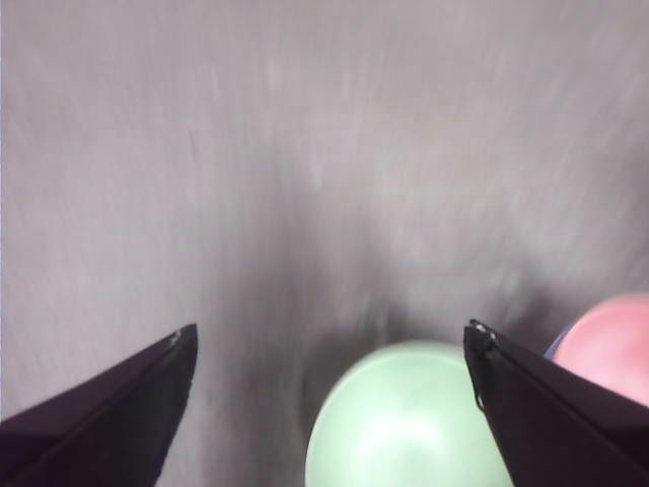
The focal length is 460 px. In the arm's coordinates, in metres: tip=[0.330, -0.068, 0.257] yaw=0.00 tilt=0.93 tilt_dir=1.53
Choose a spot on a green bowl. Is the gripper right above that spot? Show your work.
Green bowl: at (400, 423)
Spot straight below the gripper: (319, 447)
Gap right in the picture ≈ 0.061 m
Gap up in the picture ≈ 0.025 m
Picture right, in the arm's axes = (cos(yaw), sin(yaw)) = (cos(0.00), sin(0.00)) = (1.000, 0.000)
Picture up, in the arm's axes = (-sin(yaw), cos(yaw)) = (0.000, 1.000)
Move = gap right × picture right + gap up × picture up = 0.061 × (1.000, 0.000) + 0.025 × (0.000, 1.000) = (0.061, 0.025) m
Goal = tip + move = (0.330, -0.068) + (0.061, 0.025) = (0.391, -0.043) m
Distance to move = √(0.061² + 0.025²) = 0.066 m
Lined up (within 0.02 m)? 0.066 ≥ 0.02, so no
